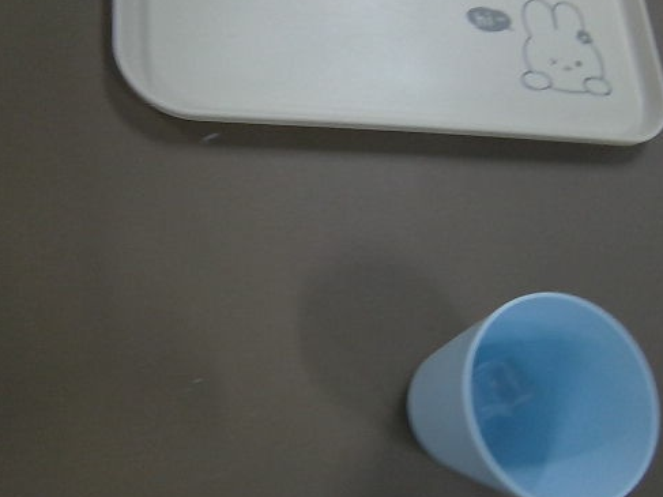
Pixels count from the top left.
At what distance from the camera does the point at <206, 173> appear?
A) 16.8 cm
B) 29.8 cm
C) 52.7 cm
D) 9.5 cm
B
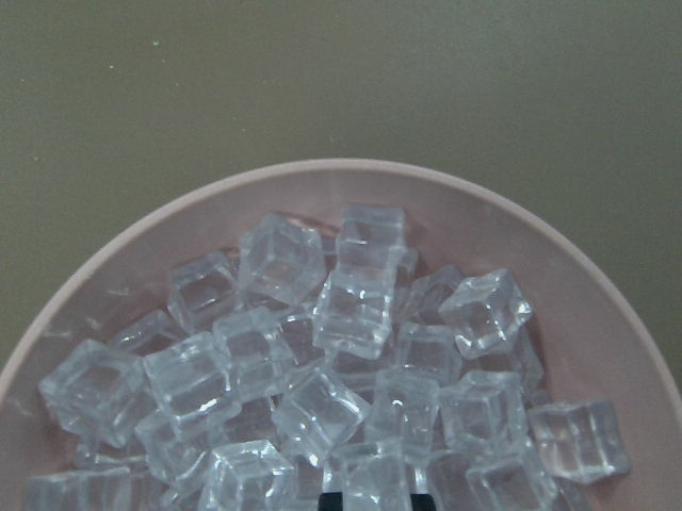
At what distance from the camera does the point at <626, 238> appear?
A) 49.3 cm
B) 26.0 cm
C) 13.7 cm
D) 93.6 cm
B
